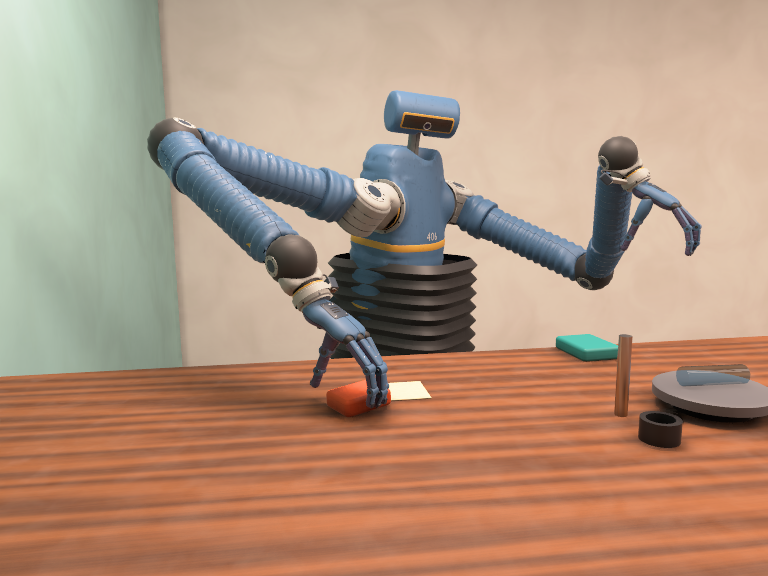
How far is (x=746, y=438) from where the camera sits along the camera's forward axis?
851 millimetres

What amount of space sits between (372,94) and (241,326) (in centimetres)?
145.5

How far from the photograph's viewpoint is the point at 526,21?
3245mm

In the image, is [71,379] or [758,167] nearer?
[71,379]

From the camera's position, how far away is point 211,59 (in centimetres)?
302.2

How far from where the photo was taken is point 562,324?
357.8cm

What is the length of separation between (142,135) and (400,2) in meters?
1.533

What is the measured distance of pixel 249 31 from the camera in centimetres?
302.9

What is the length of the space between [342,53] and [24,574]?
2974 millimetres

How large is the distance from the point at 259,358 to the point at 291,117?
1.331 m

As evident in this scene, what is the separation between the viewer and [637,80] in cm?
340.1

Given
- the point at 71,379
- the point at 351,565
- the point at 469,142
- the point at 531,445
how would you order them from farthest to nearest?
the point at 469,142 > the point at 71,379 > the point at 531,445 > the point at 351,565

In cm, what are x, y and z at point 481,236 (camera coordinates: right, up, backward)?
(32.0, 16.9, -193.4)

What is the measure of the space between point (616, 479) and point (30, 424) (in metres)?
0.865

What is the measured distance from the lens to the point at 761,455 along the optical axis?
2.616 ft

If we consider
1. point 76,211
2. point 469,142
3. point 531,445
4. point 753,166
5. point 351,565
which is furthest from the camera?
point 753,166

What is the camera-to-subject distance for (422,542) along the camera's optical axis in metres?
0.608

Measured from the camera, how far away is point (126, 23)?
233.2 centimetres

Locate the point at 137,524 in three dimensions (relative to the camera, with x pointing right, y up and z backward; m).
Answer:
(-0.270, -0.259, -0.645)

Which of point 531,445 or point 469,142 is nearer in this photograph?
point 531,445

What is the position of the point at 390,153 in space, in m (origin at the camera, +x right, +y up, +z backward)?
(0.018, 0.379, -1.663)

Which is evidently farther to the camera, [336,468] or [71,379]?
[71,379]

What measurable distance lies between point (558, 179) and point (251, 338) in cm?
198.0
